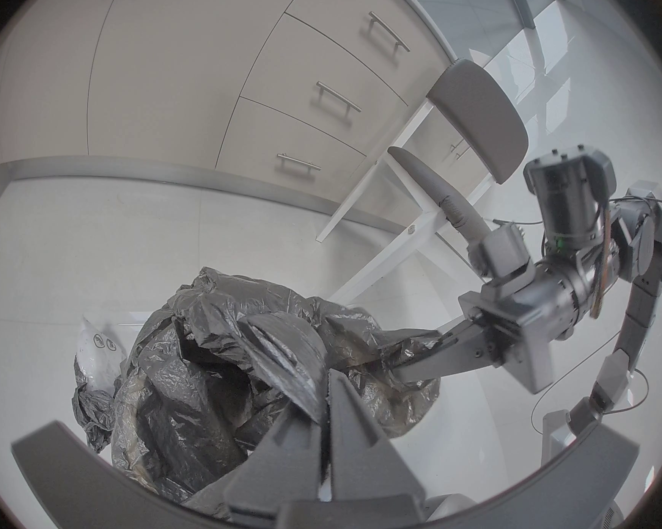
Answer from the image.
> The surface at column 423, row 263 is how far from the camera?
I'd estimate 128.9 cm.
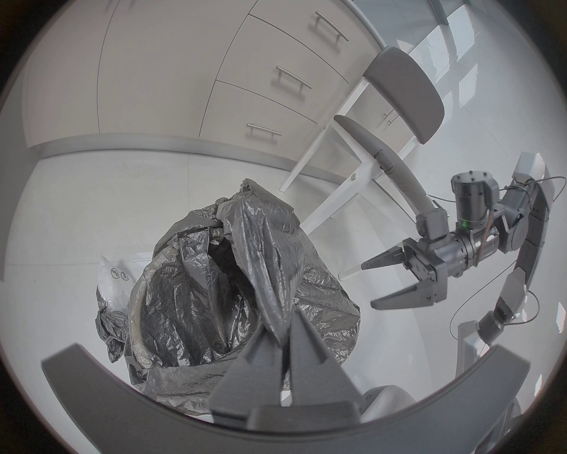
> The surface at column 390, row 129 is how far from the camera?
I'd estimate 70.5 cm.
